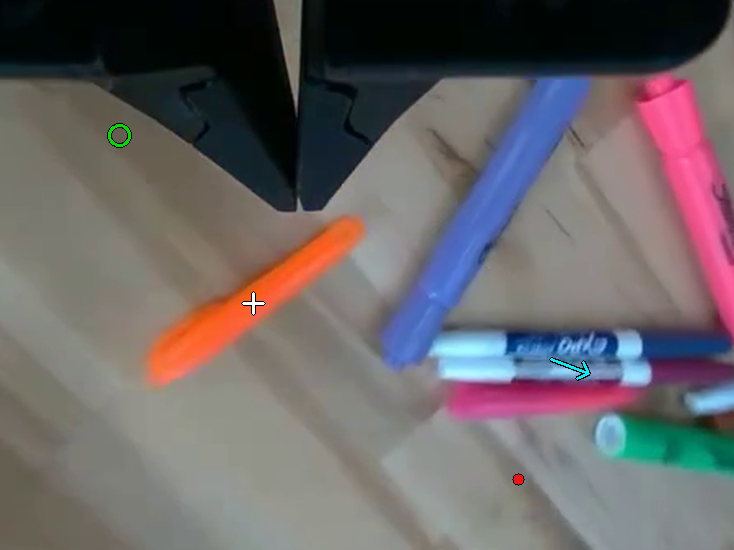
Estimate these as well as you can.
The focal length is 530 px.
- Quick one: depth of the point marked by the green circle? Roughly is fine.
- 17cm
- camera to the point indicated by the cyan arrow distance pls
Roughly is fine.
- 21cm
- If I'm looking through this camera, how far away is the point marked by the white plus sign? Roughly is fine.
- 18cm
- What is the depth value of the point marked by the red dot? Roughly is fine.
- 23cm
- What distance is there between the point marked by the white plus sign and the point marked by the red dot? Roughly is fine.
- 14cm
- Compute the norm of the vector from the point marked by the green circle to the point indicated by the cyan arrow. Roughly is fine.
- 19cm
